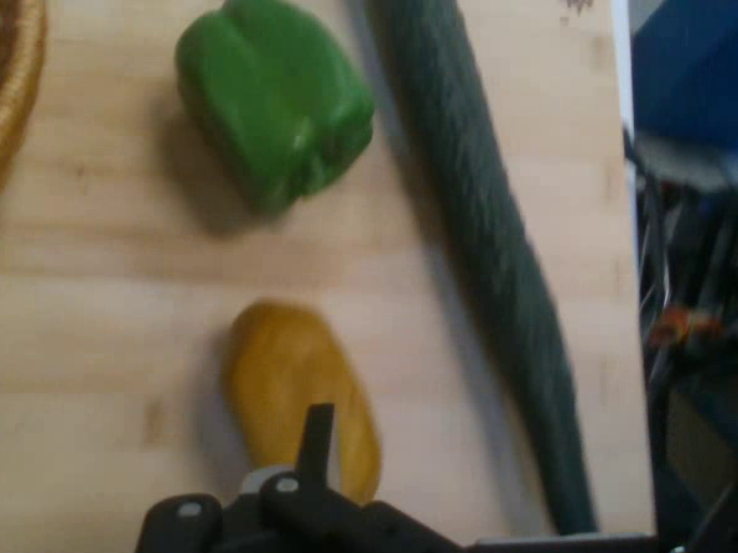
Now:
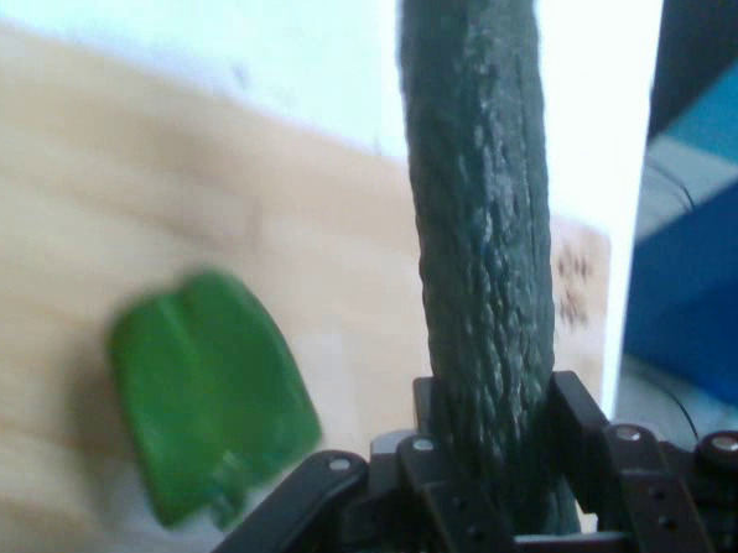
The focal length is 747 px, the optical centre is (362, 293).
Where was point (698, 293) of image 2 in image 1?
[712, 50]
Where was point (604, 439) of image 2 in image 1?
on the gripper
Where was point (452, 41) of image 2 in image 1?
out of view
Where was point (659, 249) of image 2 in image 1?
[667, 21]
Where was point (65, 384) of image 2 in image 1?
[150, 131]
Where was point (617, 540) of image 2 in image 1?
on the gripper
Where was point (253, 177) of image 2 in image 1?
out of view
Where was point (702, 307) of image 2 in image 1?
[718, 64]
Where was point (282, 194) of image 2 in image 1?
out of view
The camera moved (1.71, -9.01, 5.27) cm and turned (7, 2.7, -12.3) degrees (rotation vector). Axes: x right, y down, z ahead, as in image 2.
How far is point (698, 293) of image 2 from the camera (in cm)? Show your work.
Same point in image 1: (712, 50)
Lens distortion: small
With the camera's turn undone = (712, 50) rotated by (-7, -2.7, 12.3) degrees = (694, 223)
Shift in y = 223 - 293 = -70 px
Pixels from centre = 223 - 293 = -70 px
Depth = (focal length * move down - pixels from centre * move ahead) / shift = (747 * (-9.01) - (-70) * 5.27) / (-70) = (-6730.47 - (-368.9)) / (-70) = -6361.57 / (-70) = 90.9 cm
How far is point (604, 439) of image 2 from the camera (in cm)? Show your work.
Same point in image 1: it moves with the camera, so can't triangulate
Estimated depth ≈ 13.5 cm
